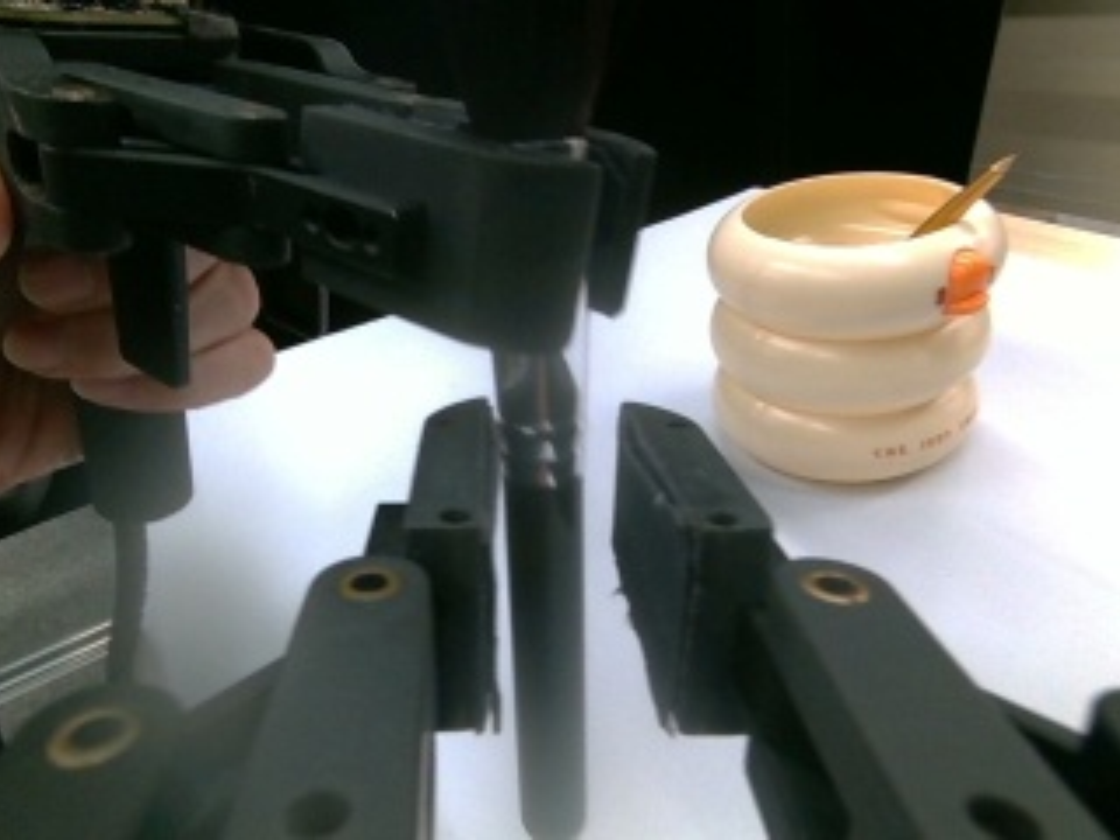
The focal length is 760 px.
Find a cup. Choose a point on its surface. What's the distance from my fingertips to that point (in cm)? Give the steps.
Where the fingertips would meet: at (548, 478), depth ~ 11.2 cm
Cup: at (852, 299), depth ~ 25.6 cm
Ahead = object depth - fingertip depth = 25.6 - 11.2 = 14.4 cm
Right of the fingertips ~ 11.4 cm
Down from the fingertips ~ -5.0 cm
Straight-line distance = sqrt(ahead**2 + right**2 + down**2) = sqrt(14.4**2 + 11.4**2 + (-5.0)**2) = 19.0 cm
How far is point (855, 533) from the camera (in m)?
0.279
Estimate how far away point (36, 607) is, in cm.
153.3
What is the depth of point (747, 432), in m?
0.315
